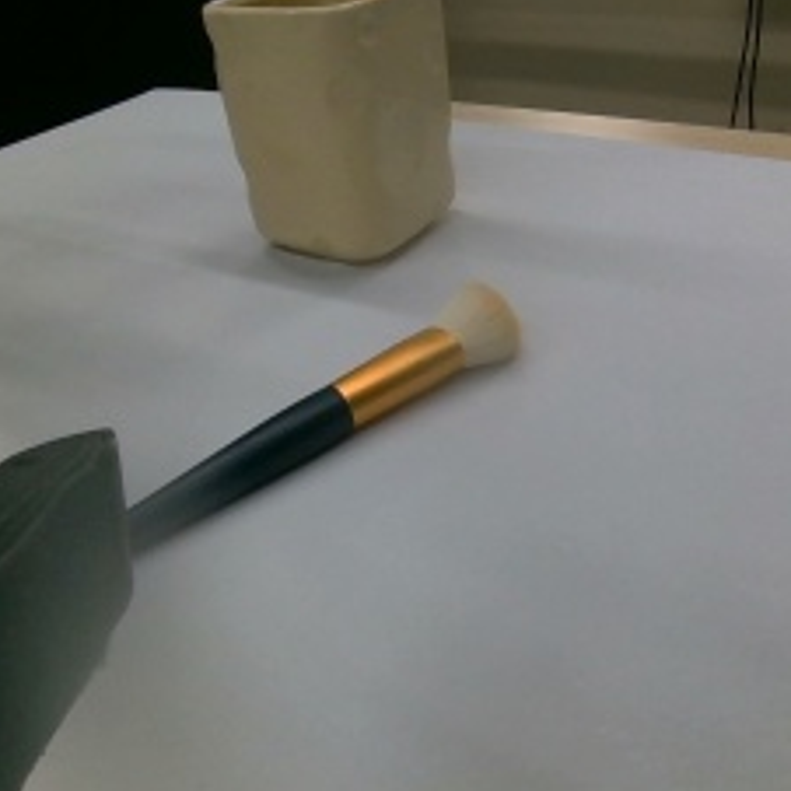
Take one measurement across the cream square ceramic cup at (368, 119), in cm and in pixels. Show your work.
True size ≈ 9.7 cm
Edge pixels: (231, 131), (451, 112)
Size in the image = √((451 - 231)² + (131 - 112)²) = 221 px
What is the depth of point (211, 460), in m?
0.227
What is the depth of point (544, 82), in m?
1.550
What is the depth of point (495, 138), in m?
0.464
